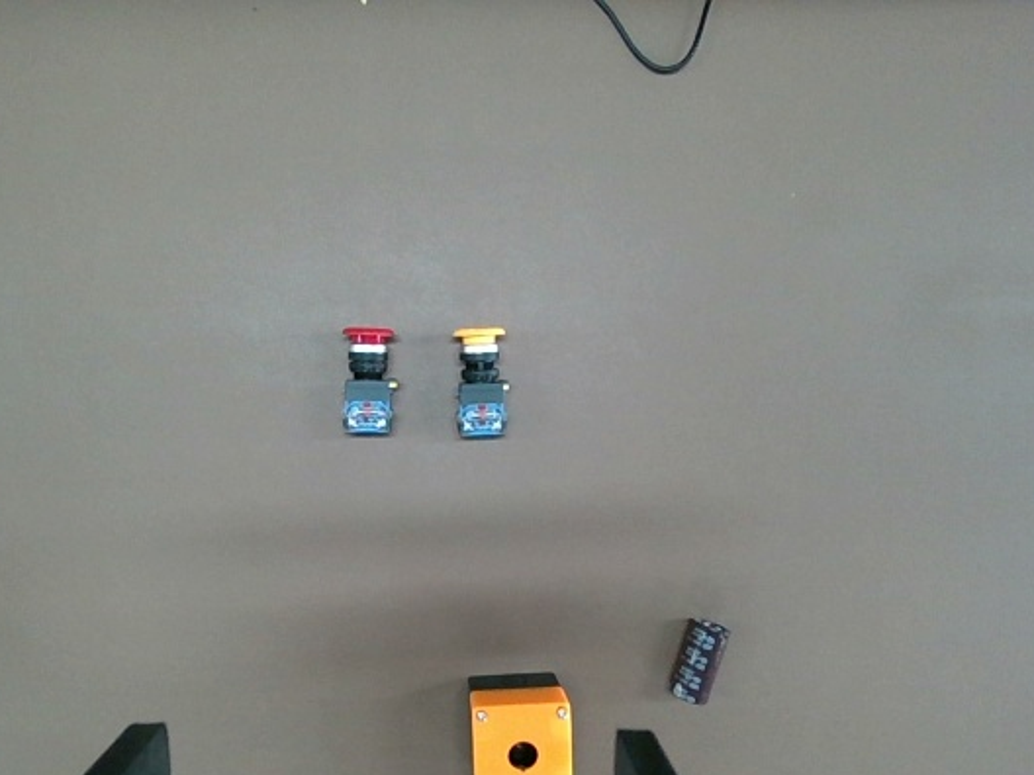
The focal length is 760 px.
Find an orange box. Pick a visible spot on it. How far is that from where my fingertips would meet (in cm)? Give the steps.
Where the fingertips would meet: at (399, 748), depth ≈ 16.4 cm
Orange box: at (519, 713), depth ≈ 55.0 cm
Ahead = object depth - fingertip depth = 55.0 - 16.4 = 38.6 cm
Right of the fingertips ≈ 6.2 cm
Down from the fingertips ≈ 11.5 cm
Total distance = √(ahead² + right² + down²) = √(38.6² + 6.2² + 11.5²) = 40.8 cm
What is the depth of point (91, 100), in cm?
55.4
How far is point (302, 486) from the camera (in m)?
0.589
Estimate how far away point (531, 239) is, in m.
0.575
